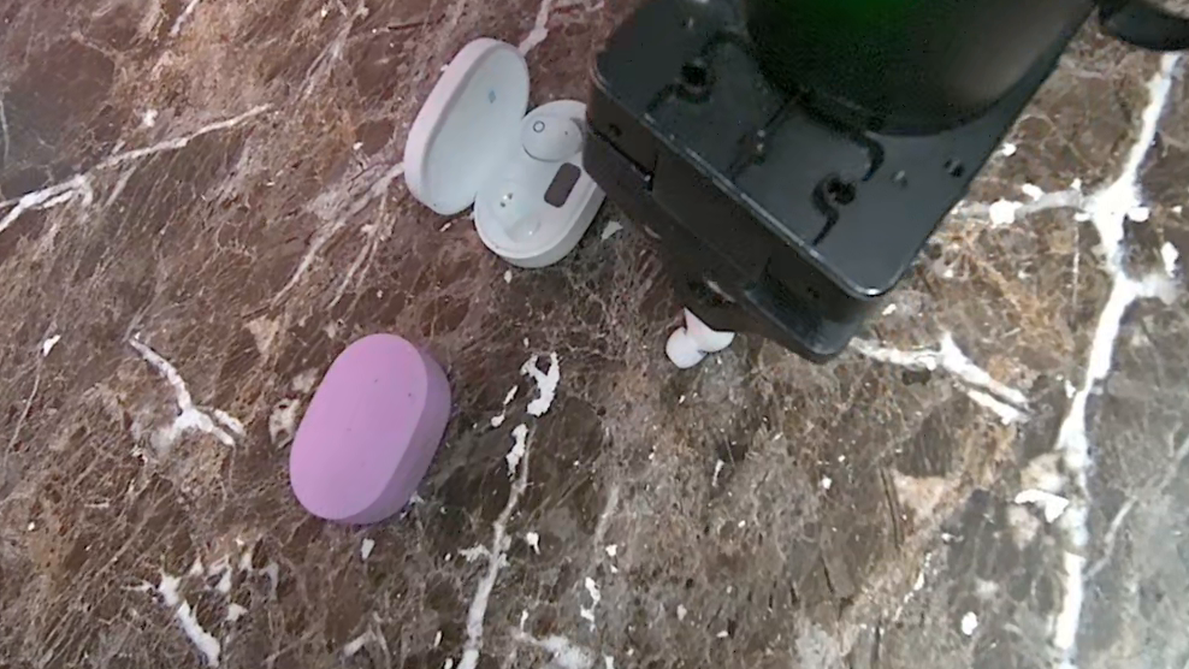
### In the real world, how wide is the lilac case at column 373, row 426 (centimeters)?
Approximately 4.4 cm.

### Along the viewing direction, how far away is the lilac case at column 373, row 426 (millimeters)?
I'd say 262 mm.

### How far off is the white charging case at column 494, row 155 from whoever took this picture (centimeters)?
29.3 cm.

